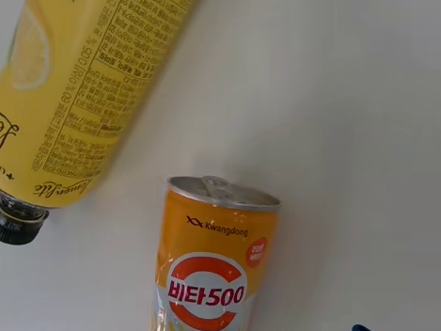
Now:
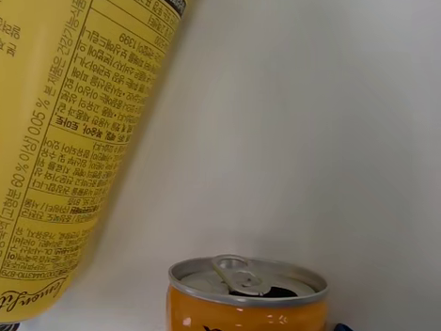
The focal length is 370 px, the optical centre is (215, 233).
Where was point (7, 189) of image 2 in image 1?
[58, 103]
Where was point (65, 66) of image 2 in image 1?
[111, 15]
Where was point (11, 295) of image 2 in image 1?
[50, 185]
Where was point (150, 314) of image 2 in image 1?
[151, 219]
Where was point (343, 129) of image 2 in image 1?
[315, 92]
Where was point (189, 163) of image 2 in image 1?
[196, 102]
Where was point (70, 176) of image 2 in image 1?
[104, 100]
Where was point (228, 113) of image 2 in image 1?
[231, 66]
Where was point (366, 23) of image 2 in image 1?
[345, 9]
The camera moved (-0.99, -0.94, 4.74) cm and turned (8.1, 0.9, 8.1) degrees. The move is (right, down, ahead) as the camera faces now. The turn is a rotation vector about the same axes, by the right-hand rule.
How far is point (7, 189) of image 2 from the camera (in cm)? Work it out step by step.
Same point in image 1: (58, 103)
Lens distortion: small
Corrected for the turn = (58, 103) rotated by (-8.1, -0.9, -8.1) degrees = (44, 181)
Shift in x = 44 - 7 = 37 px
Pixels from centre = 44 - 215 = -171 px
Depth = (focal length * move right - pixels from centre * move ahead) / shift = (370 * (-0.99) - (-171) * 4.74) / 37 = (-366.3 - (-810.54)) / 37 = 444.24 / 37 = 12.0 cm
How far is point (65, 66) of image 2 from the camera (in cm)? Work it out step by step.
Same point in image 1: (111, 15)
Lens distortion: small
Corrected for the turn = (111, 15) rotated by (-8.1, -0.9, -8.1) degrees = (87, 95)
Shift in y = 95 - 66 = 29 px
Pixels from centre = 95 - 233 = -138 px
Depth = (focal length * move down - pixels from centre * move ahead) / shift = (370 * (-0.94) - (-138) * 4.74) / 29 = (-347.8 - (-654.12)) / 29 = 306.32 / 29 = 10.6 cm
